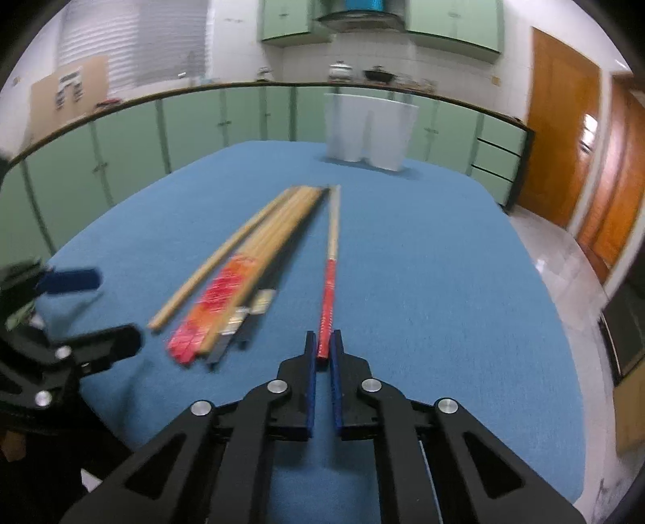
**Please compute the straight-line distance between the single chopstick at (331, 258) and the spot at pixel (405, 323). [centimeters]**
7.2

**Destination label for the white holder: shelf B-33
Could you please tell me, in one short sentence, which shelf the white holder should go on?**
The white holder should go on shelf B-33.

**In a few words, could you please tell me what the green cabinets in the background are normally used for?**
Storing kitchen items

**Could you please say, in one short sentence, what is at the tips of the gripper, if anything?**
The red end of a thin wooden stick is at the gripper's tips.

**Please report the distance between the lens and the single chopstick at (331, 258). [centimeters]**
18.3

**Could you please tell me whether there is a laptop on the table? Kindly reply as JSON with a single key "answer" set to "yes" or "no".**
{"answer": "no"}

